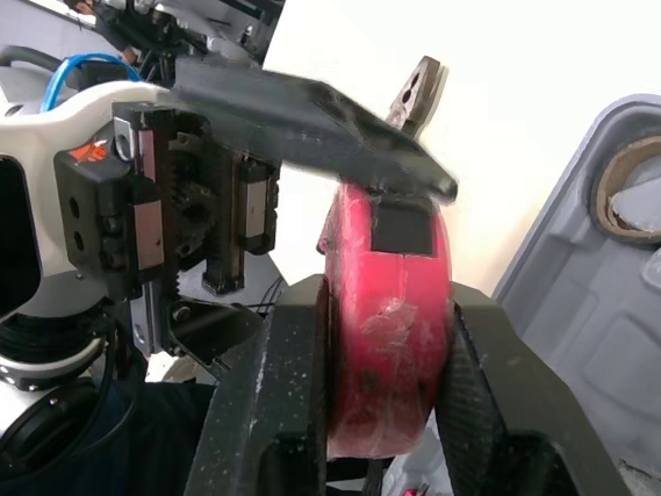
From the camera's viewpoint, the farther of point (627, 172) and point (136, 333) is point (627, 172).
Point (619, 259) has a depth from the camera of 16.7 centimetres.
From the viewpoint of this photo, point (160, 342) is 14.1 centimetres away.
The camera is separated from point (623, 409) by 15.3 centimetres.
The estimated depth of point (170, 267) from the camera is 13.2 centimetres.
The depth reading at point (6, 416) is 23.1 centimetres.
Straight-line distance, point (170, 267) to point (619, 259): 15.9 centimetres.
